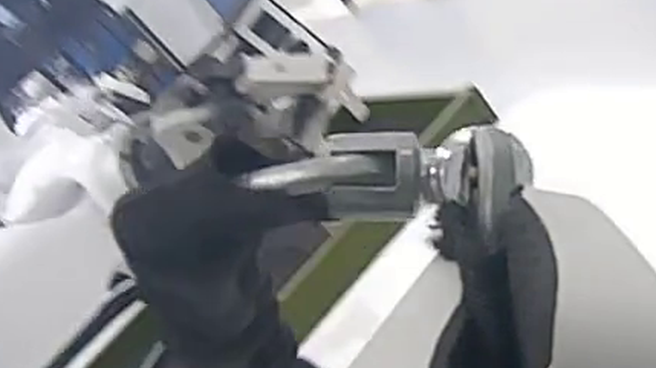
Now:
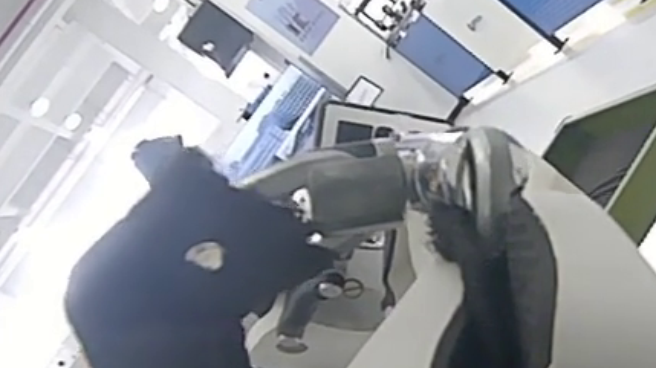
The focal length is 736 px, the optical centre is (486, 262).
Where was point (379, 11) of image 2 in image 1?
out of view
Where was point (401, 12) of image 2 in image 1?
out of view
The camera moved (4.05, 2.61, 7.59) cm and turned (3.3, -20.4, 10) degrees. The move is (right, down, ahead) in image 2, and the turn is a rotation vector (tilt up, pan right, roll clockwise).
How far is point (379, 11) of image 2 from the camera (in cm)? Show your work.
Same point in image 1: out of view, so can't triangulate
Depth by eye ≈ 621.9 cm
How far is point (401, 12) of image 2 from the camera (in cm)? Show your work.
Same point in image 1: out of view, so can't triangulate
Depth by eye ≈ 601.0 cm
